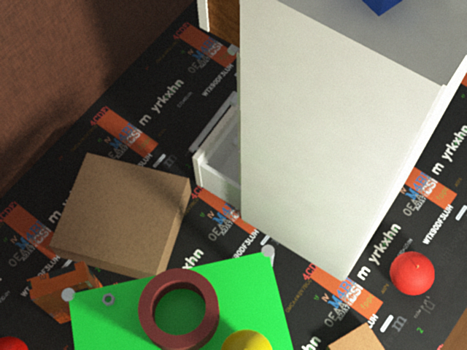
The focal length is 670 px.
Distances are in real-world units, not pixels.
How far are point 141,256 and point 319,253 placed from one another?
0.311 meters

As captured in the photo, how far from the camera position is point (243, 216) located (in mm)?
1250

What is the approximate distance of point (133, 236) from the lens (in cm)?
118.5

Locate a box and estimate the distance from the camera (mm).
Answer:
[122, 217], 1200 mm

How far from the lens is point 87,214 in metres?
1.203

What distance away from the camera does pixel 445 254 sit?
1.234 meters

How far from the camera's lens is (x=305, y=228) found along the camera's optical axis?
1.105m

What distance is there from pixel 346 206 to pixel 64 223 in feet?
1.742

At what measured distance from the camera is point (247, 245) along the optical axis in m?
1.247

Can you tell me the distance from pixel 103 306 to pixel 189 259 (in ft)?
0.964

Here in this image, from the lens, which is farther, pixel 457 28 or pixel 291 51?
pixel 291 51

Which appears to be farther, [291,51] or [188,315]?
[188,315]

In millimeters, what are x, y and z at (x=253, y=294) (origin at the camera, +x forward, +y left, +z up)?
(970, -29, -173)

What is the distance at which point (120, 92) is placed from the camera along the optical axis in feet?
4.543

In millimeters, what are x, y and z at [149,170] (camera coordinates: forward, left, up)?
(1237, 156, 7)

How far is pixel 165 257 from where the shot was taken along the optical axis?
1.197 m

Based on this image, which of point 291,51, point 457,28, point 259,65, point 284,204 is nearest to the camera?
point 457,28

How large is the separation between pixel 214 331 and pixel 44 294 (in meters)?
0.283
